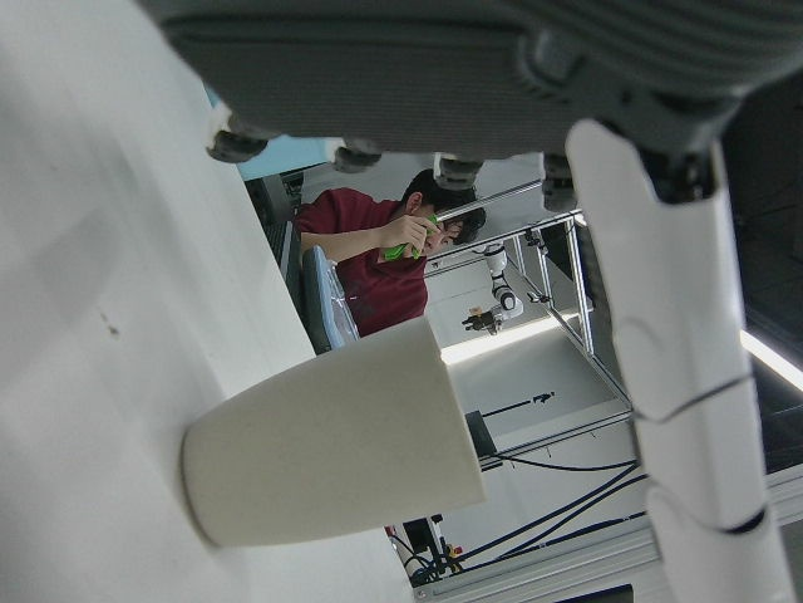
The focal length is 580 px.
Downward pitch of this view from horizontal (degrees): 1
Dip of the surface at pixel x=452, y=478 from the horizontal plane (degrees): 86
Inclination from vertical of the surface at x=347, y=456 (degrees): 8
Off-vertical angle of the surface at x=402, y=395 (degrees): 4
